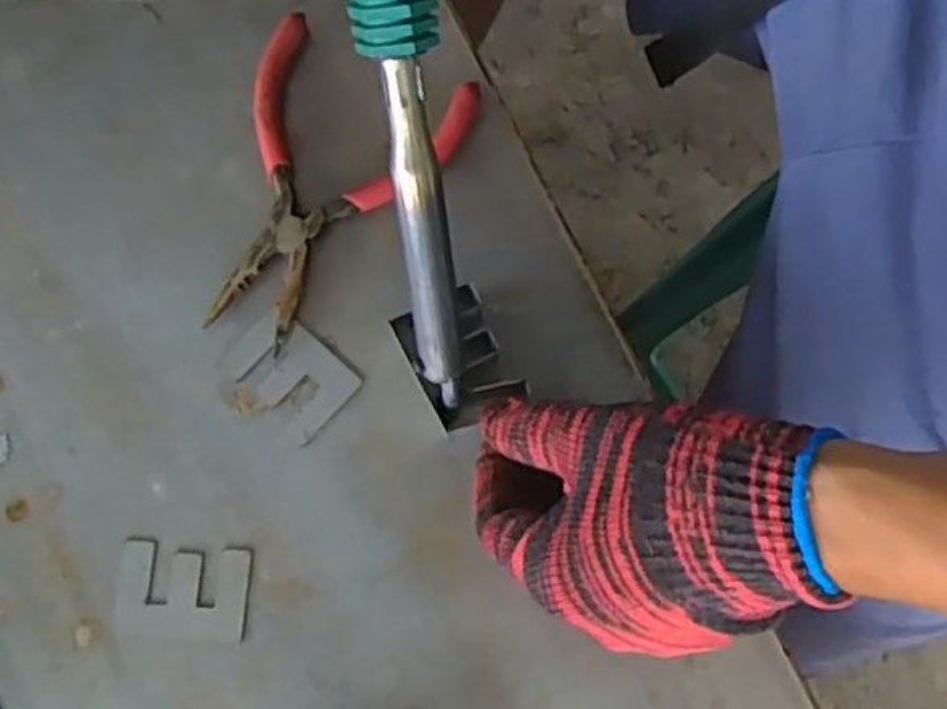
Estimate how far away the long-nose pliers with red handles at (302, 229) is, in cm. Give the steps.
Endpoints: (203, 324), (479, 87)
Actual span ≈ 16.2 cm
Span in pixels = √((479 − 203)² + (324 − 87)²) = 364 px
Focal length ≈ 940 px
Depth = focal length × actual span ÷ span in pixels = 940 × 16.2 ÷ 364 = 41.8 cm
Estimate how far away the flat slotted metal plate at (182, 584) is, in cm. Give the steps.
Endpoints: (116, 588), (250, 588)
Actual span ≈ 5.5 cm
Span in pixels = 250 − 116 = 134 px
Depth = focal length × actual span ÷ span in pixels = 940 × 5.5 ÷ 134 = 38.6 cm
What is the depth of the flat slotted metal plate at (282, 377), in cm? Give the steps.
Endpoints: (244, 334), (335, 415)
Actual span ≈ 5.3 cm
Span in pixels = √((335 − 244)² + (415 − 334)²) = 122 px
Depth = focal length × actual span ÷ span in pixels = 940 × 5.3 ÷ 122 = 40.8 cm
